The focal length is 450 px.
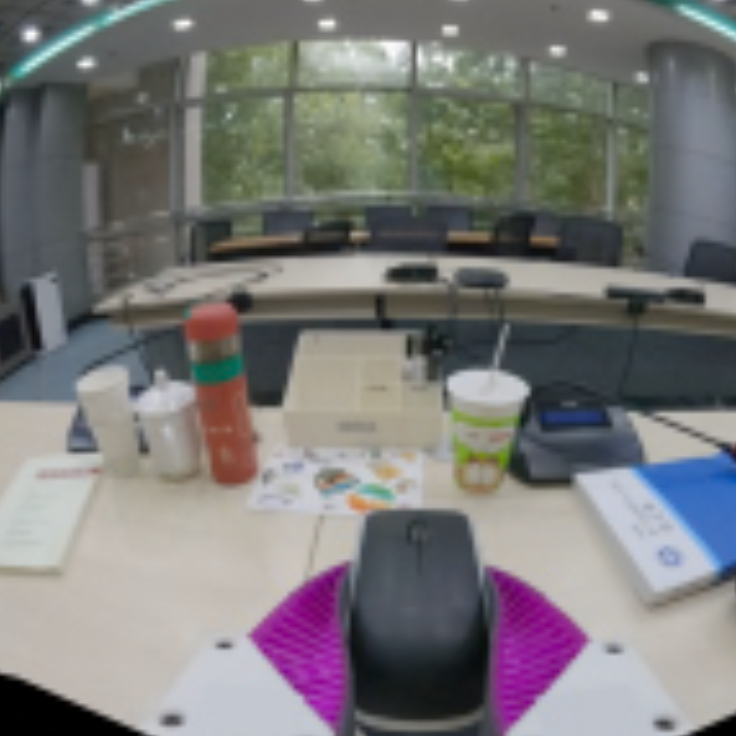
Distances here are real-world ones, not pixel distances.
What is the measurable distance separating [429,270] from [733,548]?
1.433m

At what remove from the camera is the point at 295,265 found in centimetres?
222.8

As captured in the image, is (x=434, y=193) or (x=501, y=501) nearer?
(x=501, y=501)

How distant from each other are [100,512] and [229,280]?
1.624 m

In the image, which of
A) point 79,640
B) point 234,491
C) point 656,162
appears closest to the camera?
point 79,640

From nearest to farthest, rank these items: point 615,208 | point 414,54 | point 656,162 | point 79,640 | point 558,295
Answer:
point 79,640 → point 558,295 → point 656,162 → point 414,54 → point 615,208

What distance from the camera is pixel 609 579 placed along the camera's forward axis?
14.40 inches

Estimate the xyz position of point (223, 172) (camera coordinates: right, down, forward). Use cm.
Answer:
(-175.0, -232.5, 480.3)

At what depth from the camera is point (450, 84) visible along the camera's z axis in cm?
444.2

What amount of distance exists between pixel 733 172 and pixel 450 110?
10.456ft

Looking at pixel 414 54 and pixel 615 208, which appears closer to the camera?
pixel 414 54

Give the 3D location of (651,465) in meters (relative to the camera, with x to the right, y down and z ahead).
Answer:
(0.371, 0.125, 0.500)

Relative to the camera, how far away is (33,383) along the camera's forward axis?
294.5cm

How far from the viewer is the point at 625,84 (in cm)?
411.2

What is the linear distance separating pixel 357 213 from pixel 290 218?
3.215ft

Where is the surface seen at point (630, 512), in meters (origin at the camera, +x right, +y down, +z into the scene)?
(0.291, 0.159, 0.423)

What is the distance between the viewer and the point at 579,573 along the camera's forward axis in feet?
1.248

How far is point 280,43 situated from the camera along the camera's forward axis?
4133 millimetres

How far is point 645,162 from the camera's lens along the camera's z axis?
15.107 ft

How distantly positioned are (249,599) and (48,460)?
462mm

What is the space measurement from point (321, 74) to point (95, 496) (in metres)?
5.236

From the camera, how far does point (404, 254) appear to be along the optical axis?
246.4 centimetres

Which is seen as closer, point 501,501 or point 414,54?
point 501,501
